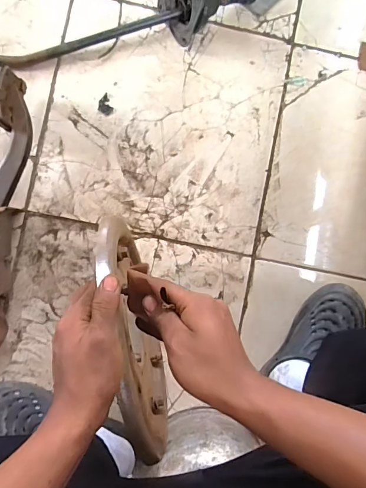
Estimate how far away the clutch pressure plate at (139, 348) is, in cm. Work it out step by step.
Edges: (110, 214), (155, 463)
Actual size: about 33.9 cm
Size in the image = sqrt((155 - 110)^2 + (463 - 214)^2) = 253 px
Focal length: about 370 px
Depth = focal length * actual size / size in the image = 370 * 33.9 / 253 = 49.6 cm
